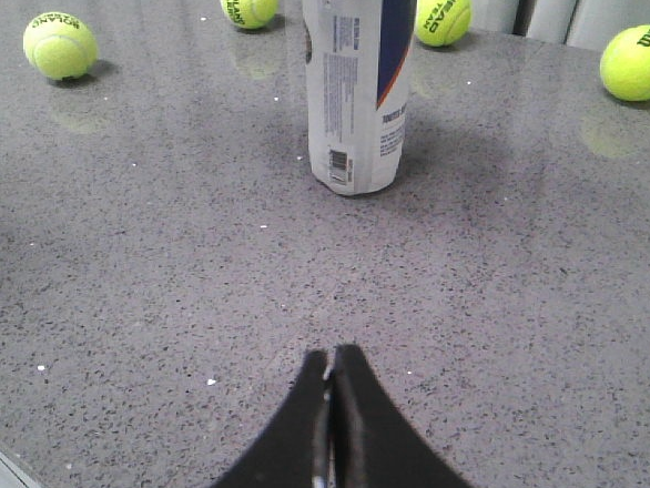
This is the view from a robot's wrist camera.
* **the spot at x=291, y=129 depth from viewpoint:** 503 millimetres
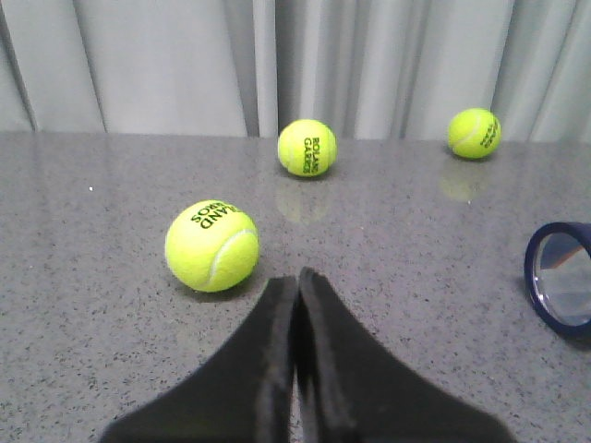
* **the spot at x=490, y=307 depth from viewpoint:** 343 millimetres
